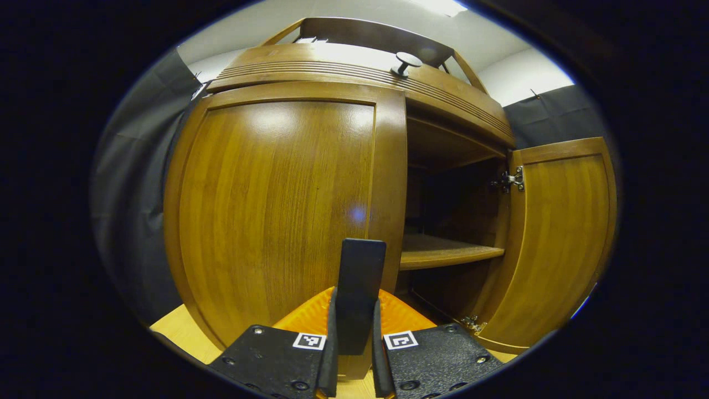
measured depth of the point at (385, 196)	17 centimeters
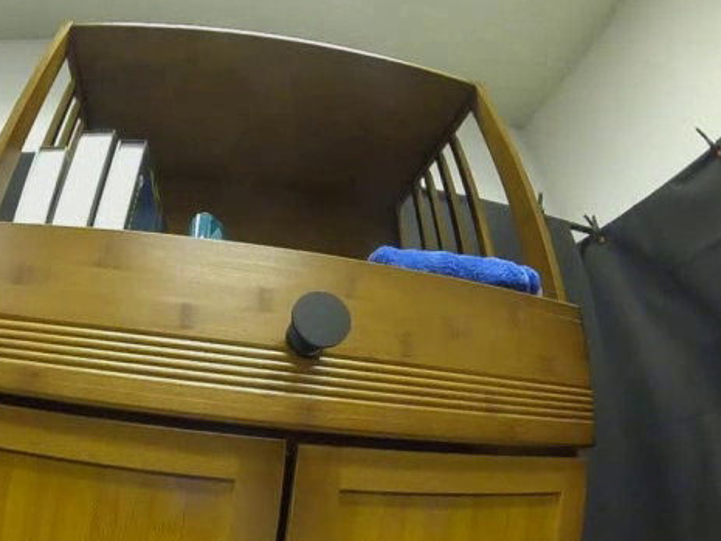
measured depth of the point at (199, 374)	31 centimeters
